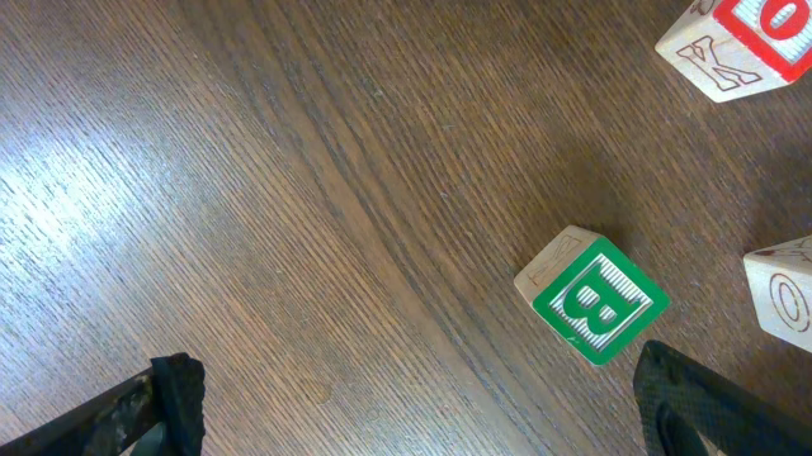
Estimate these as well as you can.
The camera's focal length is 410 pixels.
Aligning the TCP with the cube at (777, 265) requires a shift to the right.
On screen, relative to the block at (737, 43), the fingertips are lower.
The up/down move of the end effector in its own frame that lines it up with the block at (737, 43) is 3 inches up.
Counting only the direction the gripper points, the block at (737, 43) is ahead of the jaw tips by 2 inches.
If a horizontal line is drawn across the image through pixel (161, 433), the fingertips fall above it.
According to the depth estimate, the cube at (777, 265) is 5 inches from the camera.
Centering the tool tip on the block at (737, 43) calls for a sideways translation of 4 inches right.
